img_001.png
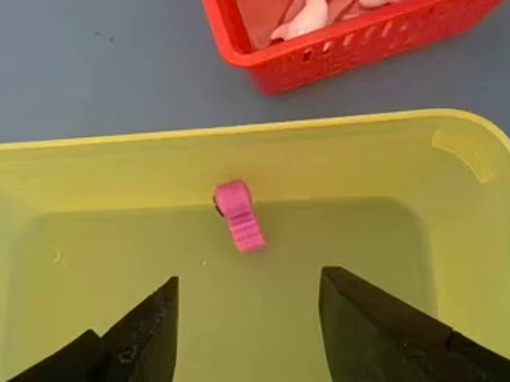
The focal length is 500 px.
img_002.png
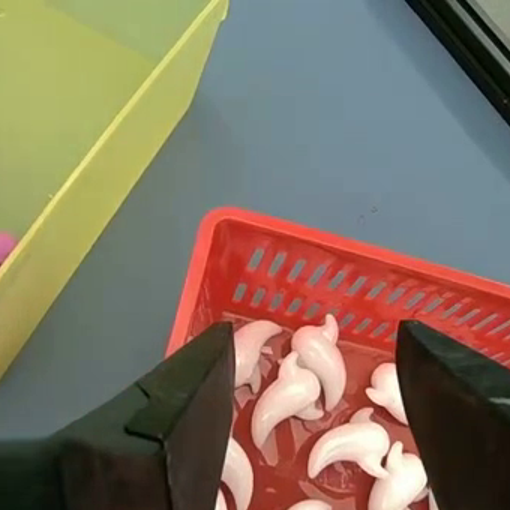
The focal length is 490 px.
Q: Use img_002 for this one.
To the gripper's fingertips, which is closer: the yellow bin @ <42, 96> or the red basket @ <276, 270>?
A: The red basket
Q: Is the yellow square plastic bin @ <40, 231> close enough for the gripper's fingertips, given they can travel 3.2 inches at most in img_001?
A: No
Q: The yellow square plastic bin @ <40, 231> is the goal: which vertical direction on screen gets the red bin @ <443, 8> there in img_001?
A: Down
